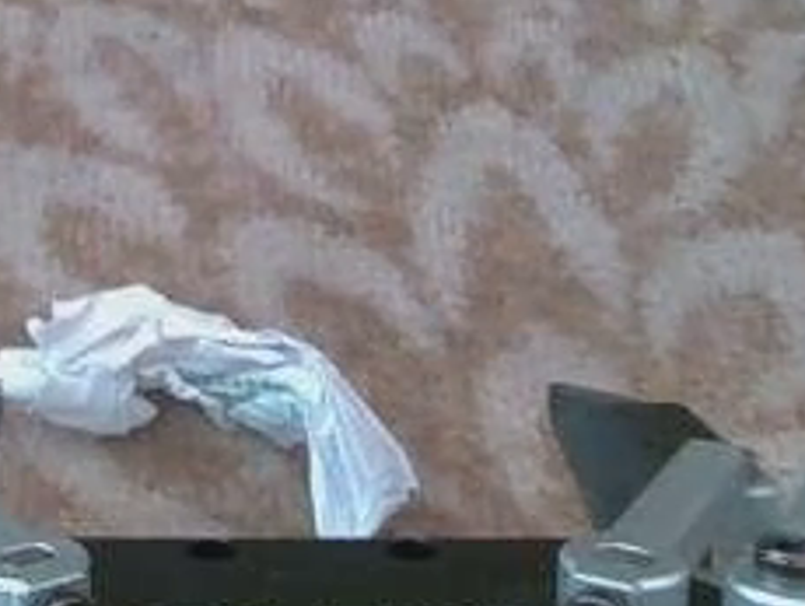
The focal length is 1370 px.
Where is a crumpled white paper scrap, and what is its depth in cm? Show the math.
Position in the image: (176, 376)
Edge pixels: (31, 321), (419, 482)
Size in the image = sqrt((419 - 31)**2 + (482 - 321)**2) = 420 px
True size ~ 7.3 cm
Distance = focal length * true size / size in the image = 1370 * 7.3 / 420 = 23.8 cm
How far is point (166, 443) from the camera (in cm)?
24.1
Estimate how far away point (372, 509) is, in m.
0.221
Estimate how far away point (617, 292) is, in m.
0.275
